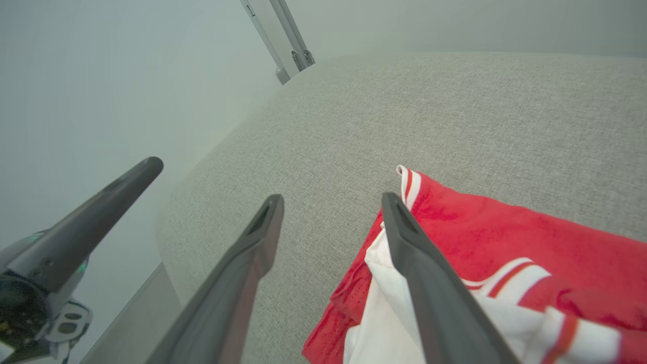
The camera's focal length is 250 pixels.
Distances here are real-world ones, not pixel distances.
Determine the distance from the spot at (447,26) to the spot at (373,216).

Roughly 55.3 cm.

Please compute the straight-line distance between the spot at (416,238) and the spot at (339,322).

My estimate is 12.4 cm.

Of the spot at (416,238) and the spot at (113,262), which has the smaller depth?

The spot at (416,238) is in front.

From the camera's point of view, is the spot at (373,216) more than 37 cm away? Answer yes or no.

no

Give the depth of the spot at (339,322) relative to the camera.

It's about 17.3 cm away.

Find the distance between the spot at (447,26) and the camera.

54.7 cm.

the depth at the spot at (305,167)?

It's about 31.4 cm away.

